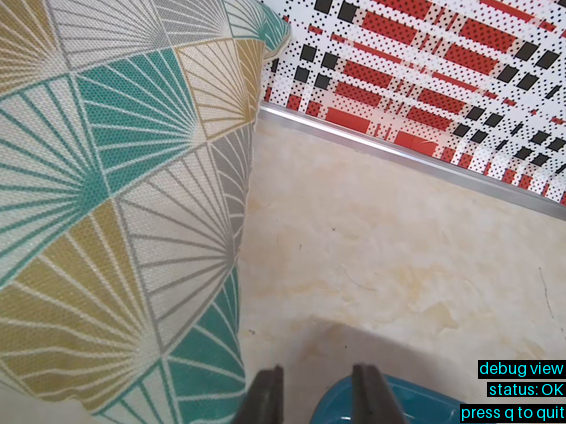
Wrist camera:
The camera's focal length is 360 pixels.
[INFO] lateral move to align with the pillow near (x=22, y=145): 0.139 m to the left
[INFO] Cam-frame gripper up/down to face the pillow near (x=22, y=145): up
